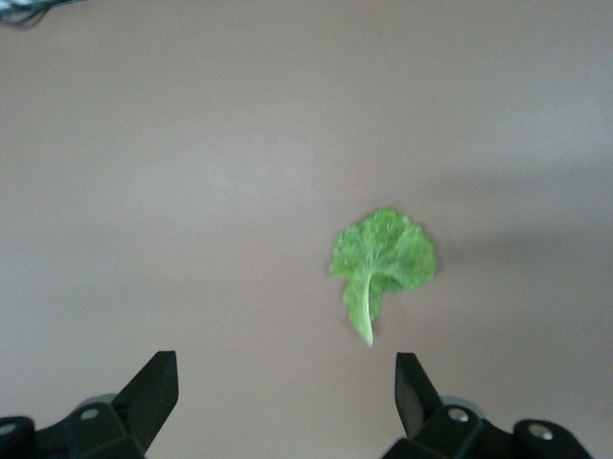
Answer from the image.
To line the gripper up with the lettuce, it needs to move 10.2 cm right.
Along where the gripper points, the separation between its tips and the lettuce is 30.8 cm.
